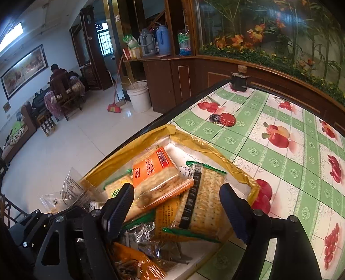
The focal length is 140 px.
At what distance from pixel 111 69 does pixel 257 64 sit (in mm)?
3714

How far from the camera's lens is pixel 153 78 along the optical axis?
1451mm

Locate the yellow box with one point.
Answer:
(218, 156)

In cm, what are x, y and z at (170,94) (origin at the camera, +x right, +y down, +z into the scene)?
(-2.6, -49.6, 144.9)

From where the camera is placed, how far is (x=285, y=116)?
29.6 cm

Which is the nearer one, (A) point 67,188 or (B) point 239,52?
(A) point 67,188

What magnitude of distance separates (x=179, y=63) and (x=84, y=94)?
2704 millimetres

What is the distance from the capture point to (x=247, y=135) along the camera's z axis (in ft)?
0.851

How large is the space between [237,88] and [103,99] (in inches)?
113.03

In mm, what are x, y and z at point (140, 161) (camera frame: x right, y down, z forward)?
(-47, 31, 199)

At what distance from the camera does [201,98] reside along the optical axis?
1.248ft

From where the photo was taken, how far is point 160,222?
0.418ft

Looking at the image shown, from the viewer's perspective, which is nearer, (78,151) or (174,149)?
(174,149)

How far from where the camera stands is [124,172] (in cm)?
21.3

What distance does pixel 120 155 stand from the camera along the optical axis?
0.206m

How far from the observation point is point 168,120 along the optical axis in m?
0.313

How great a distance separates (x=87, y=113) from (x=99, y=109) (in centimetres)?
30.7

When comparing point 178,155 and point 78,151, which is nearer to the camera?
point 178,155
